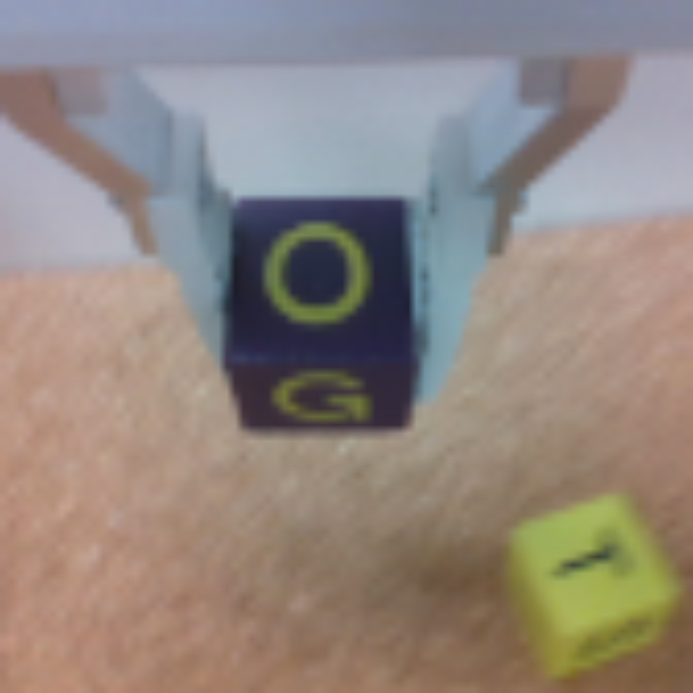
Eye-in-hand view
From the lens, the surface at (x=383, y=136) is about 37.7cm away.
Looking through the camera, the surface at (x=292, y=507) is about 30.4cm away.
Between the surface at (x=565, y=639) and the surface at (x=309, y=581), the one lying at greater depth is the surface at (x=309, y=581).
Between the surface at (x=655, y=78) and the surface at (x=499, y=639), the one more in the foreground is the surface at (x=499, y=639).
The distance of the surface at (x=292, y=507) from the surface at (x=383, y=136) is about 16.8cm.
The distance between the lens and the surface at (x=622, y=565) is 24.8cm.
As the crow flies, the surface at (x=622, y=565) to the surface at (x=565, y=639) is 2.7cm.
